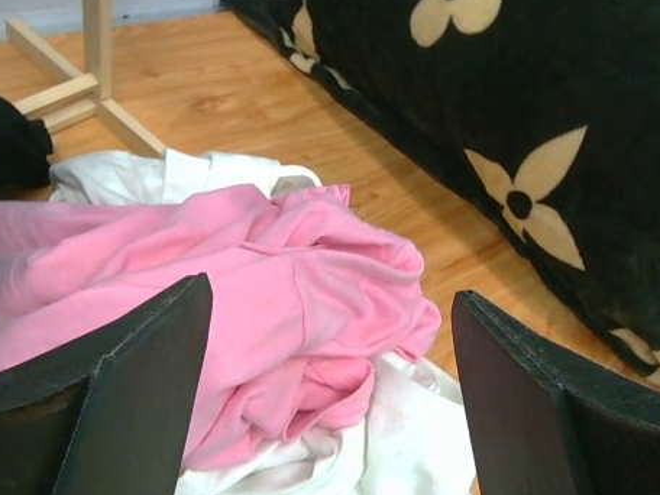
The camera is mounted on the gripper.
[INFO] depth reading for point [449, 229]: 0.619 m.
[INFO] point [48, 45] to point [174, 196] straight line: 0.275 m.
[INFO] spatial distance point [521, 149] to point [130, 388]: 0.493 m.
